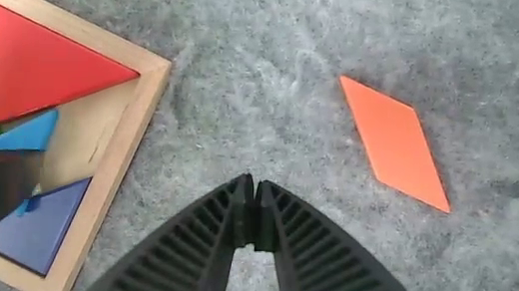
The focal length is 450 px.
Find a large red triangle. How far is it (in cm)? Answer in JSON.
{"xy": [30, 69], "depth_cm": 19.7}
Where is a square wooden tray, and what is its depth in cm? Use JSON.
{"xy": [103, 125], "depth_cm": 20.4}
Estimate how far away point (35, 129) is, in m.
0.187
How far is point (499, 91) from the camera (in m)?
0.197
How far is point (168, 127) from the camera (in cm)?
20.3
